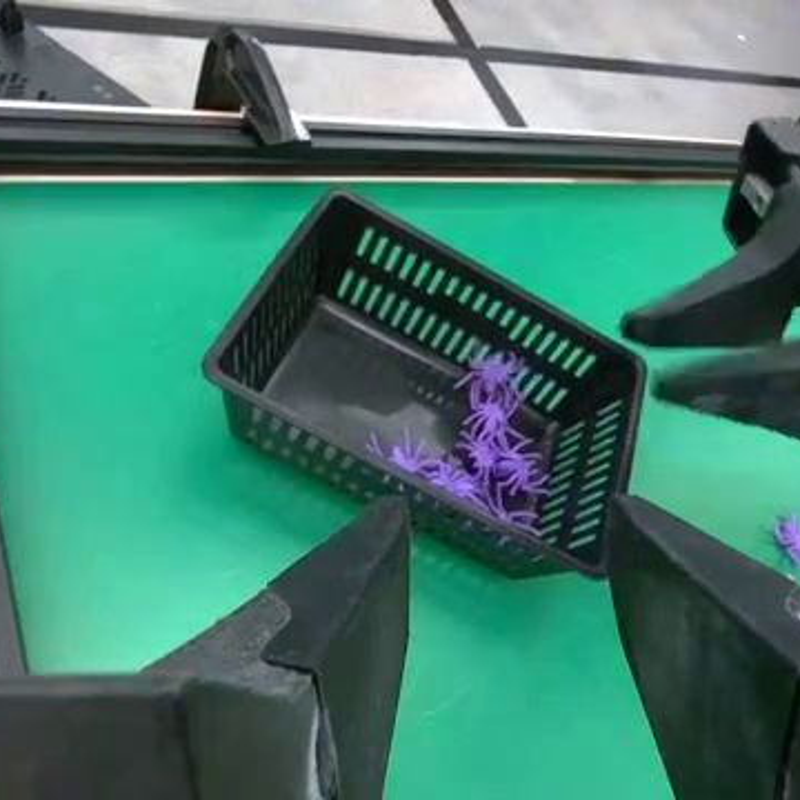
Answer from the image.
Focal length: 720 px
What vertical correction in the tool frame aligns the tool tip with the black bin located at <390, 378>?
It's 4.0cm down.
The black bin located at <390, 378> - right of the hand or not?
No.
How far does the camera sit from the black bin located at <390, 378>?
Looks like 31.5cm.
